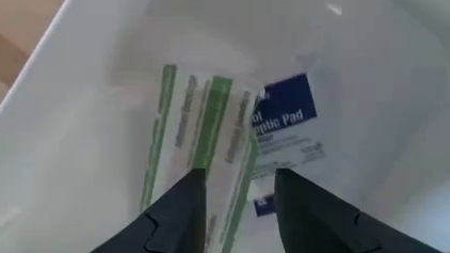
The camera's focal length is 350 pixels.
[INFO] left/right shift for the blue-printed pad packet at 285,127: right by 1.9 centimetres
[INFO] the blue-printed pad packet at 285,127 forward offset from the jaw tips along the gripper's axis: 3.4 centimetres
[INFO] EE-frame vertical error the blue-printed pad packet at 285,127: up by 0.5 centimetres
